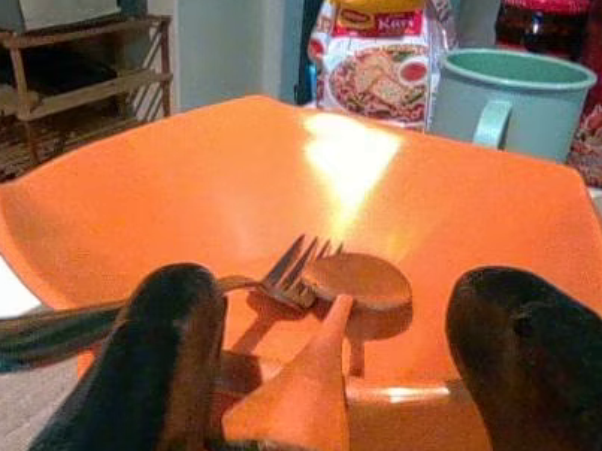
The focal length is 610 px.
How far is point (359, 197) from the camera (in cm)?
25.8
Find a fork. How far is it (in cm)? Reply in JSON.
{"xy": [18, 344], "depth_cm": 10.3}
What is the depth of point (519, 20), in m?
0.421
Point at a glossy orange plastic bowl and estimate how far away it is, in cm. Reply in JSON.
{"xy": [214, 187], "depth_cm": 25.4}
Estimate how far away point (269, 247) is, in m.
0.253
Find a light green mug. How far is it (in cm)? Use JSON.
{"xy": [507, 99], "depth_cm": 29.6}
